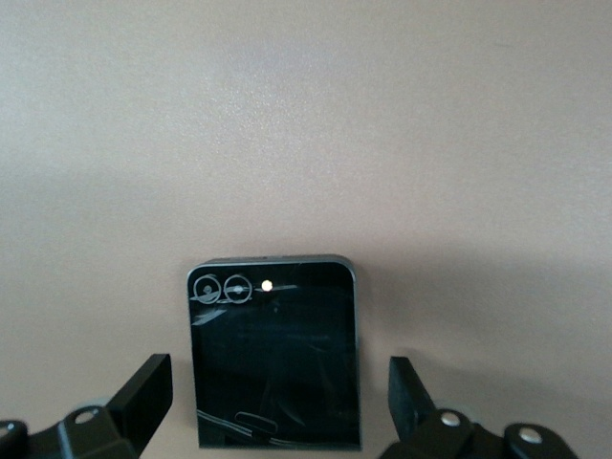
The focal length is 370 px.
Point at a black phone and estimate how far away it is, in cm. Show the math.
Position in the image: (273, 317)
Opposite edges: (194, 357), (357, 351)
Apparent size = sqrt((357 - 194)^2 + (357 - 351)^2) = 163 px
Real size ≈ 7.0 cm
Depth = focal length * real size / apparent size = 370 * 7.0 / 163 = 15.9 cm
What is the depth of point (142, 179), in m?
0.171
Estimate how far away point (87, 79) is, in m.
0.170
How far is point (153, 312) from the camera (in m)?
0.176
